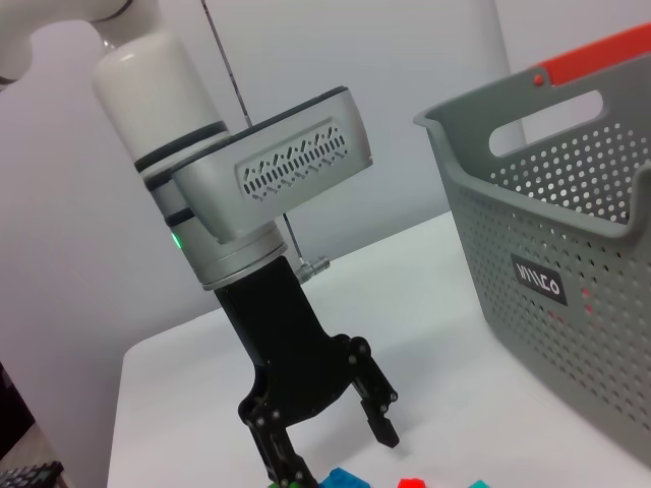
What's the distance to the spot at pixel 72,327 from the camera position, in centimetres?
80.7 centimetres

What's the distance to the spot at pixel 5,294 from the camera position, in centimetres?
77.4 centimetres

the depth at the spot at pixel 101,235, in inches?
30.9 inches

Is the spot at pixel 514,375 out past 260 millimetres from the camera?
Yes

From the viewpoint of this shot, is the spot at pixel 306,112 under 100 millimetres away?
No

